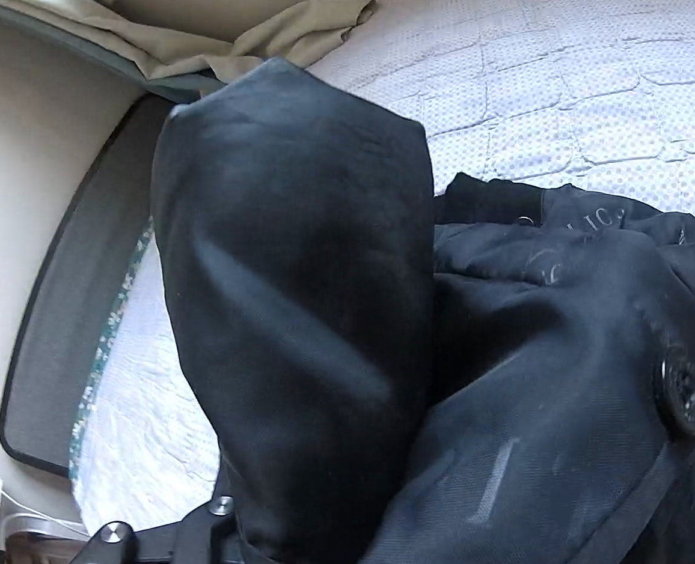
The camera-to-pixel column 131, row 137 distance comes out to 88 centimetres.
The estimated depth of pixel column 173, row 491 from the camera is 34 centimetres.
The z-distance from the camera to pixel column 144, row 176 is 90 centimetres.
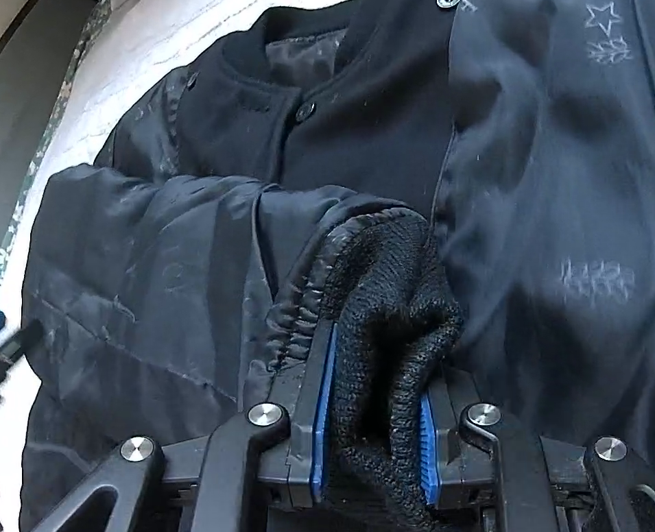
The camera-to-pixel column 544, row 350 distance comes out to 11 centimetres.
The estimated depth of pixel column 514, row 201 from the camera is 13 centimetres.
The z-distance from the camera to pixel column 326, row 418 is 8 centimetres.
